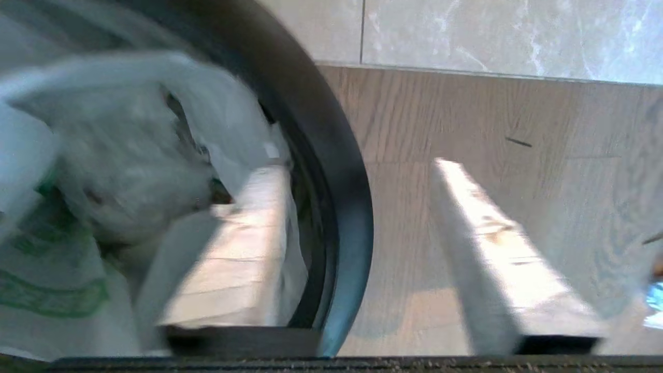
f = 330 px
Operator: Please report the distance between the lens and the spot at 632,146.
Robot: 0.655 m
Operator: distance from camera to the spot at 464,22?
Robot: 0.491 m
Operator: What distance separates the spot at 580,114 from the camera?
Robot: 0.596 m
